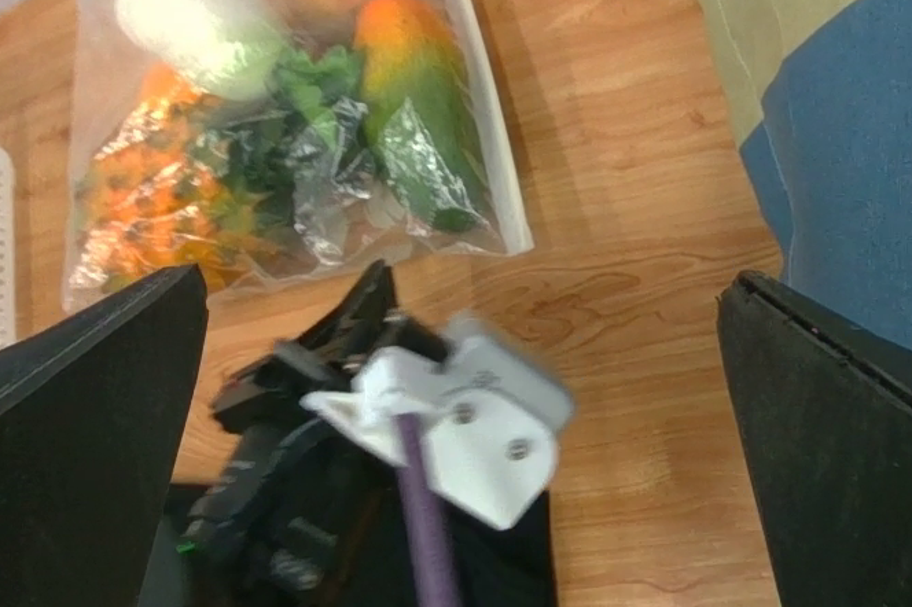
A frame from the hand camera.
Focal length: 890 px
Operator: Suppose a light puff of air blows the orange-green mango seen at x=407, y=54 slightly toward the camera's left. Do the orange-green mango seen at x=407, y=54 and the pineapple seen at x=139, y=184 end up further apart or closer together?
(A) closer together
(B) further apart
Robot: A
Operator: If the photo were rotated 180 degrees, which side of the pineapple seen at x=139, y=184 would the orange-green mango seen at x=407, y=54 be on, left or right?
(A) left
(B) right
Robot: A
